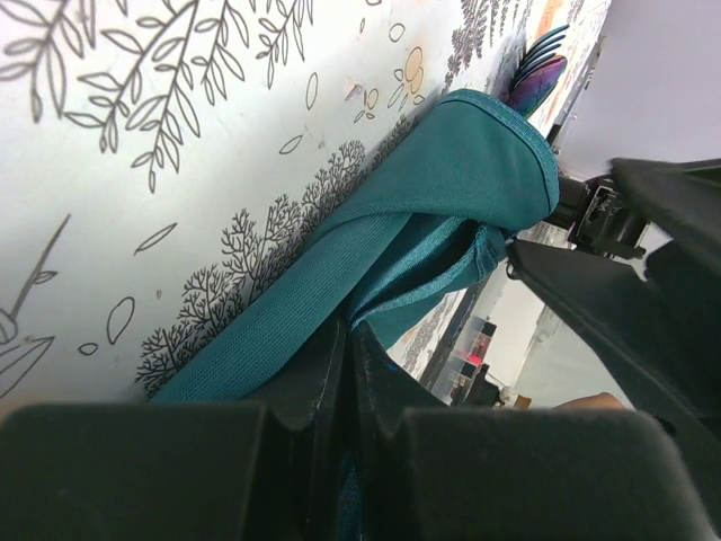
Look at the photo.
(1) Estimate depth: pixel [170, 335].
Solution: 8.7 centimetres.
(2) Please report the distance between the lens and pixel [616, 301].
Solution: 15.5 centimetres.
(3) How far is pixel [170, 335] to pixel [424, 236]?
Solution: 7.8 centimetres.
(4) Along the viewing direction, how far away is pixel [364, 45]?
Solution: 10.5 centimetres.
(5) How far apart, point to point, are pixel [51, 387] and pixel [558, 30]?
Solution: 27.0 centimetres.
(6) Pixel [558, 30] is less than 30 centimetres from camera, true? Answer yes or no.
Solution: Yes.
